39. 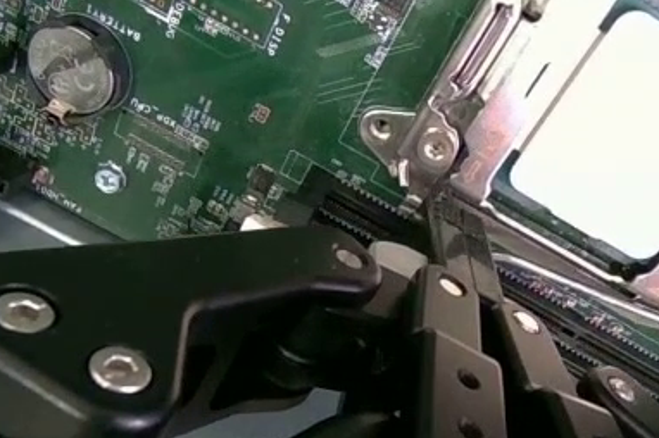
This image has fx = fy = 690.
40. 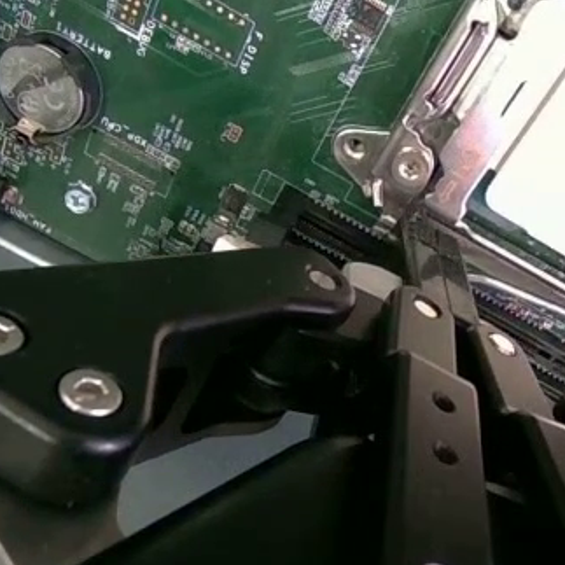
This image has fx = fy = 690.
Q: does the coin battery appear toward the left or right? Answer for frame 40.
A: Left.
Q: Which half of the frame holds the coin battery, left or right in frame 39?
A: Left.
